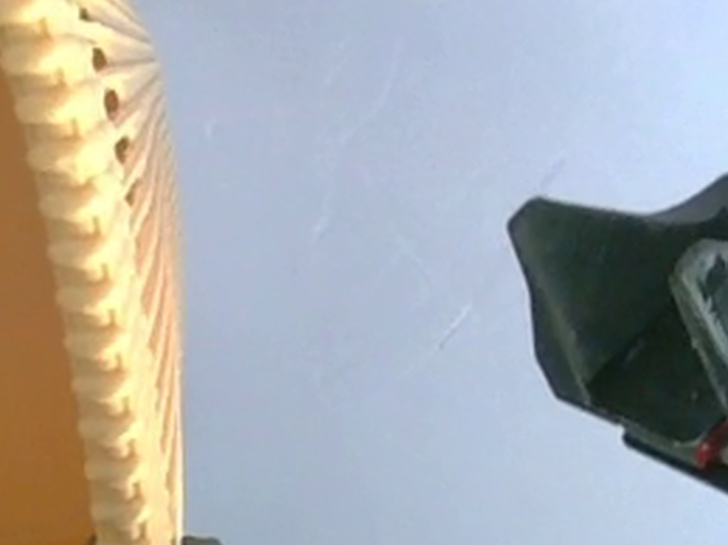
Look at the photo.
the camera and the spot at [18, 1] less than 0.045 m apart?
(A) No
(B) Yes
A

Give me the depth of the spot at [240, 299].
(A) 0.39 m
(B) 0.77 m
B

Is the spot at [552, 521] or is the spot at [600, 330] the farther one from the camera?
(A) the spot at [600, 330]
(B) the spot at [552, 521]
B

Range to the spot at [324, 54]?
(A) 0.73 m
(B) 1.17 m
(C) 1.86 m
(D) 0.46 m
A

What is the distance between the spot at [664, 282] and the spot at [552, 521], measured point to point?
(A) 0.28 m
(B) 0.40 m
B

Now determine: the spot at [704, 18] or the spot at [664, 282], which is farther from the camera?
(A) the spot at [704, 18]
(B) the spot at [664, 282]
A

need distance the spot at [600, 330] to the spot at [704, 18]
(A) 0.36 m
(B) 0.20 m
A

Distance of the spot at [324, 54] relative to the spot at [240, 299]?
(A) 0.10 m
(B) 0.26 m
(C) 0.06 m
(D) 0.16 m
D

